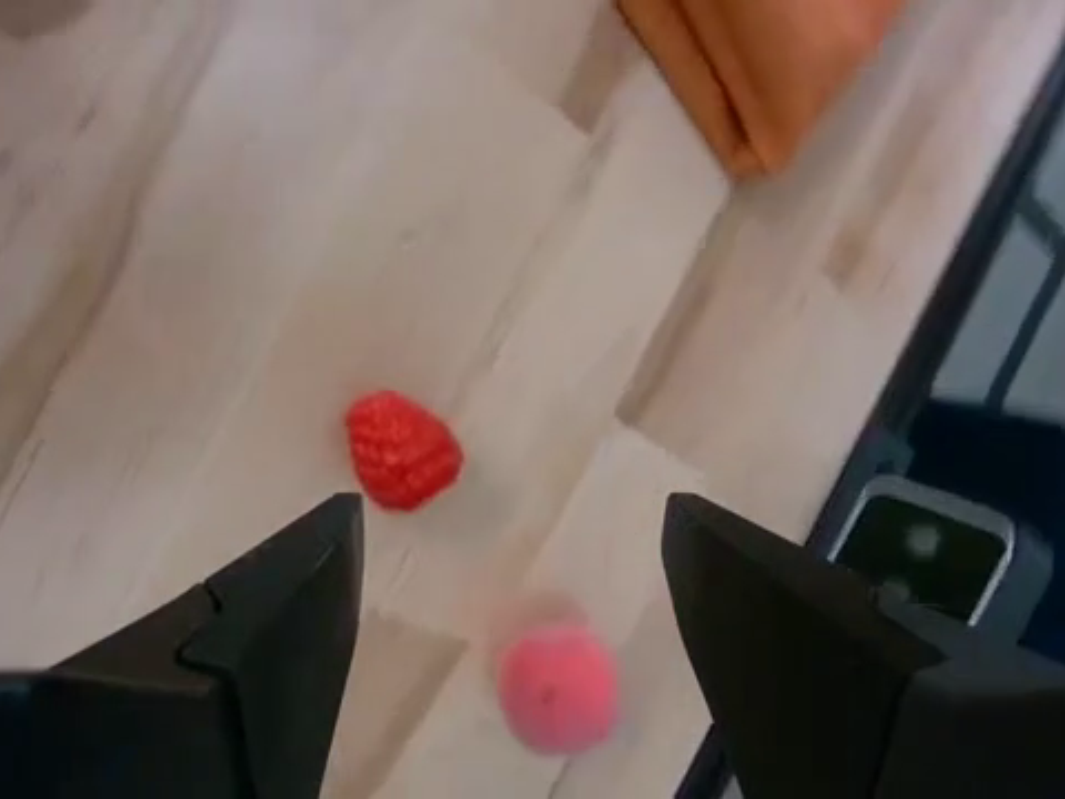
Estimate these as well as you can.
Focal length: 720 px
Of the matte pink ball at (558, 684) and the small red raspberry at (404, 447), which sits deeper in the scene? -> matte pink ball
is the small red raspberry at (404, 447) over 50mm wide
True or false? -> false
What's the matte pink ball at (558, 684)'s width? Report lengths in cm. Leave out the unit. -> 3.0
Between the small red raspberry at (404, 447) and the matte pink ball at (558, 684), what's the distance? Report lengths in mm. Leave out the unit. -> 75
